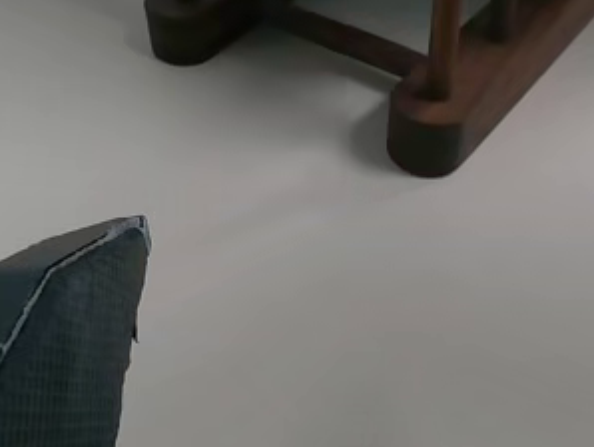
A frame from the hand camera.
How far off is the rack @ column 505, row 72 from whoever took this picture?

~227 mm

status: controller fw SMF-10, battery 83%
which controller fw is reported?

The controller firmware is SMF-10.

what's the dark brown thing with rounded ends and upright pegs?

It looks like part of a wooden rack or stand.

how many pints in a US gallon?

8 pints

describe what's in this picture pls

A dark wooden frame with rounded feet and upright pegs sits on a plain pale surface, with a dark blue-grey object with a light edge poking in at the lower left.

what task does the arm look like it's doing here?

It's not clear from this one frame, but it may be working around the wooden stand on the white surface.

